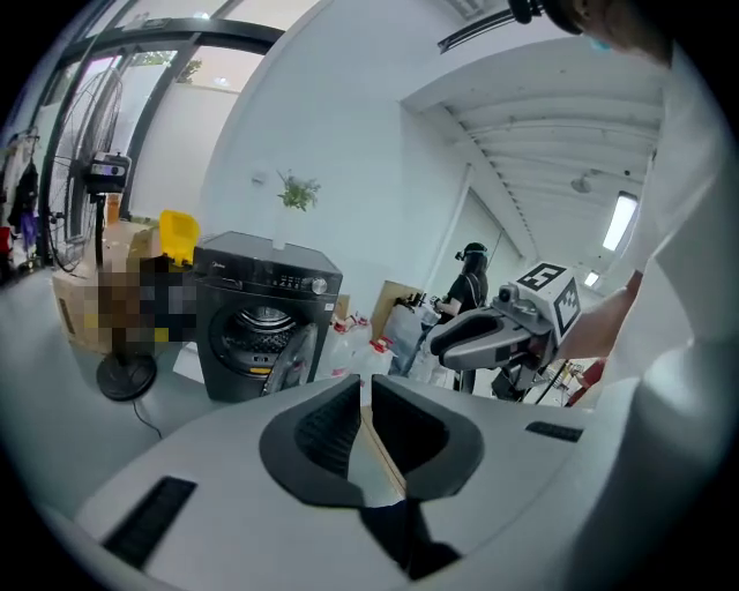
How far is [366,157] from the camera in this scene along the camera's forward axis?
1206mm

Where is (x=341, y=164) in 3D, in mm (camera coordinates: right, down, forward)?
(-216, -997, 1154)

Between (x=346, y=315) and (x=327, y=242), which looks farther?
(x=346, y=315)

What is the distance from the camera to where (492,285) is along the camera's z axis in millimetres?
3299

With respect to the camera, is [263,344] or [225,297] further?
[263,344]

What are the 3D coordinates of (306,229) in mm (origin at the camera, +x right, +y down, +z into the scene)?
(-481, -496, 1250)

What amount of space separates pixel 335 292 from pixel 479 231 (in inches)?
105.20

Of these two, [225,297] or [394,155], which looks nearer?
[225,297]

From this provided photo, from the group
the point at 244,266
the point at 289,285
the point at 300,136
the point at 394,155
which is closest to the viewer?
the point at 244,266

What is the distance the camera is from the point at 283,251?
78.3 centimetres

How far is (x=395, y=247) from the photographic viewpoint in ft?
5.55

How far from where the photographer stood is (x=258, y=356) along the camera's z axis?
756 mm

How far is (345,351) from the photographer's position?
1.04m

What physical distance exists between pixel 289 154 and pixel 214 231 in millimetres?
762

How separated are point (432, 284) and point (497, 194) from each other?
1758 millimetres

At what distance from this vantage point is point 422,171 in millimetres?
1464

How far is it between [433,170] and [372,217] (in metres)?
0.88

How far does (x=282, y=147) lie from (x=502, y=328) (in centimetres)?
151.7

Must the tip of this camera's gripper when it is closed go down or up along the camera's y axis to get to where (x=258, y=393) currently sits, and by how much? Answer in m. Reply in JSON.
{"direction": "down", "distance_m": 0.495}

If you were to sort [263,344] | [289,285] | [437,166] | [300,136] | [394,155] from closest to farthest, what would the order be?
[289,285] < [263,344] < [300,136] < [394,155] < [437,166]

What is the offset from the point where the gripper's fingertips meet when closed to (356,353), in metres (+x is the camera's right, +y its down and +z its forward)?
(-0.100, 0.367, 1.067)

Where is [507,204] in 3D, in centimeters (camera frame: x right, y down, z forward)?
(226.3, -146.0, 223.4)

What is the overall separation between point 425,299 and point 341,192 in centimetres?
155.4

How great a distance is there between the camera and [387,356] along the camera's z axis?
116.8 cm

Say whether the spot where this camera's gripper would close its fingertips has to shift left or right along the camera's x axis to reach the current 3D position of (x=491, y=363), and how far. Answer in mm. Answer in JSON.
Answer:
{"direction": "right", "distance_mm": 119}

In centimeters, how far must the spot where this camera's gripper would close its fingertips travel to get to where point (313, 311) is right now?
66.9

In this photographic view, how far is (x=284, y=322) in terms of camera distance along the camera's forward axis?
34.08 inches
